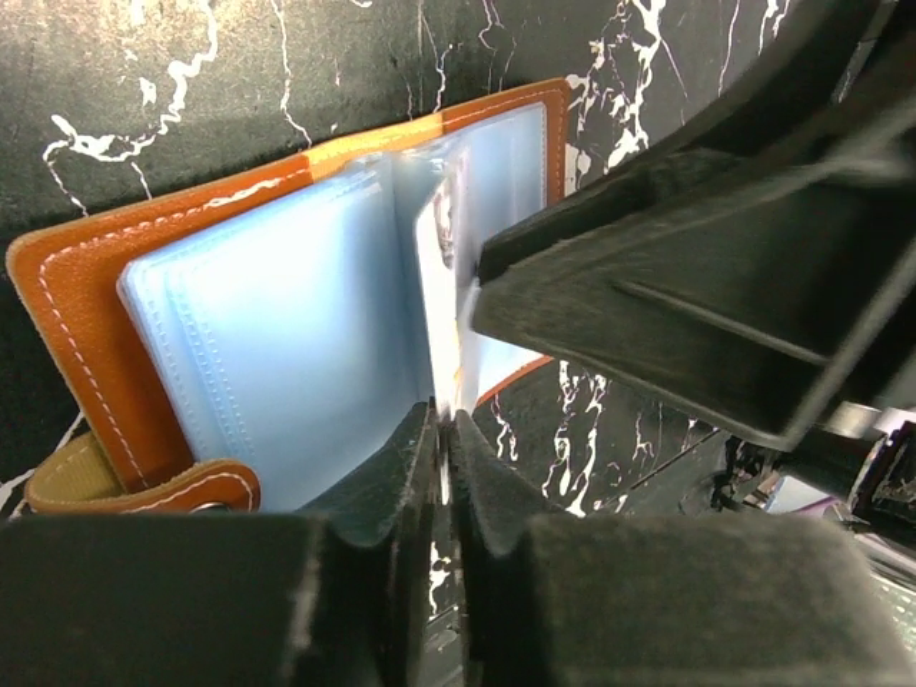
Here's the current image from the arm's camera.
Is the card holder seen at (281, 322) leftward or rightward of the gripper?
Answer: Left
